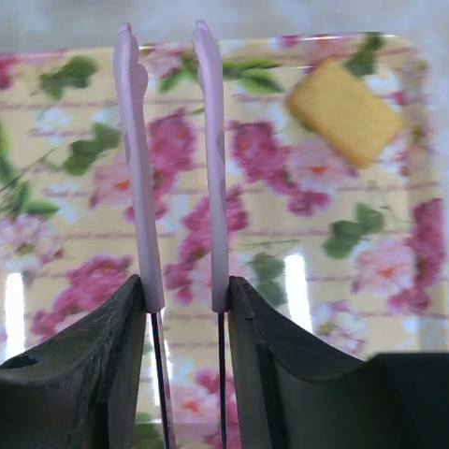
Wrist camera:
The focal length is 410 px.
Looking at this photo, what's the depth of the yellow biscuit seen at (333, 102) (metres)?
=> Somewhere near 0.215 m.
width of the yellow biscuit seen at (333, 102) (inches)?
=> Just about 1.4 in.
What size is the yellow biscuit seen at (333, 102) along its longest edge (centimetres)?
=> Best guess, 5.5 cm.
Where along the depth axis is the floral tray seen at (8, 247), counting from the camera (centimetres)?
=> Close to 22.4 cm.
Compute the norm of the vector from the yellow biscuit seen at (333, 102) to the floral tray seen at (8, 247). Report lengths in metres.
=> Around 0.194 m.
